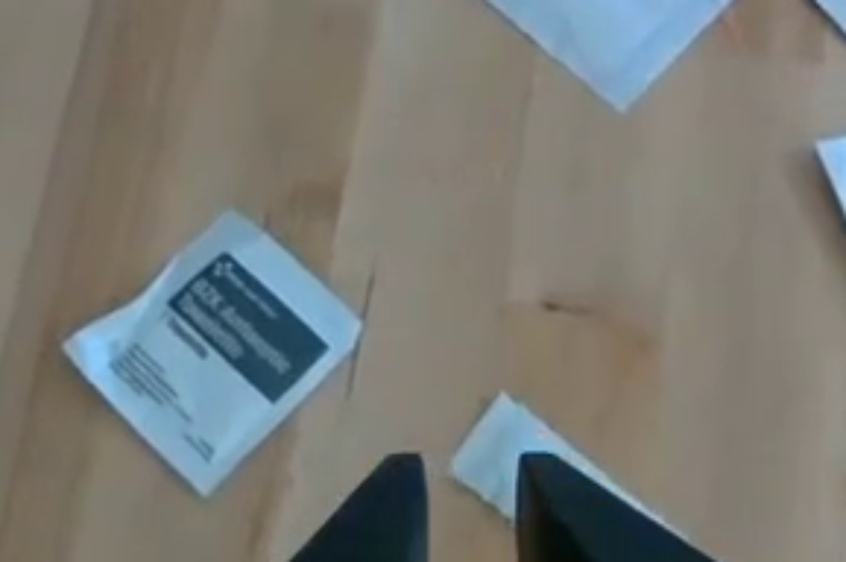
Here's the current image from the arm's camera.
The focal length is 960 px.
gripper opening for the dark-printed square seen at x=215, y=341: 5.6 cm
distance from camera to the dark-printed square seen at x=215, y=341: 23.2 cm
